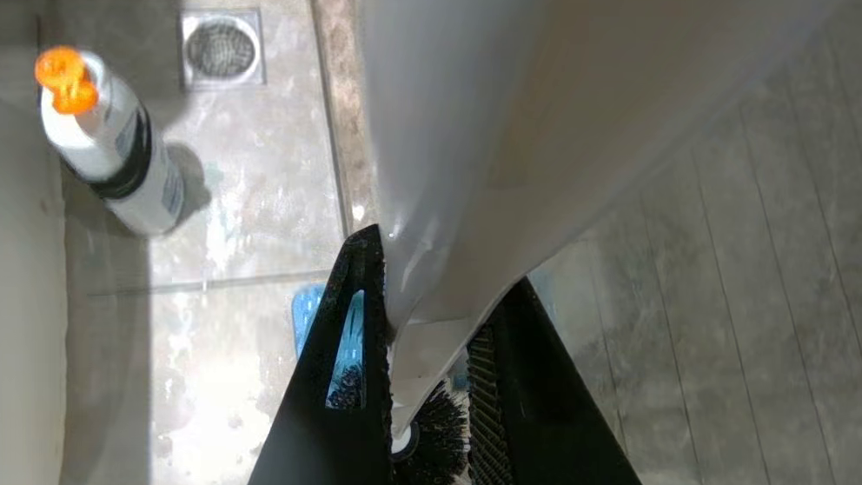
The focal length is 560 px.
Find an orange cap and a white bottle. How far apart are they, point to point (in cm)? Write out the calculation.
Orange cap: at (59, 66), depth ≈ 37.4 cm
White bottle: at (102, 133), depth ≈ 41.1 cm
Offset in the image plane ≈ 3.8 cm
Depth offset = 41.1 − 37.4 = 3.7 cm
Straight-line distance = √(offset in the image plane² + depth offset²) = √(3.8² + 3.7²) = 5.3 cm
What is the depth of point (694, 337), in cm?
66.4
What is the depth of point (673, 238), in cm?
69.2
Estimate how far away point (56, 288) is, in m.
0.580
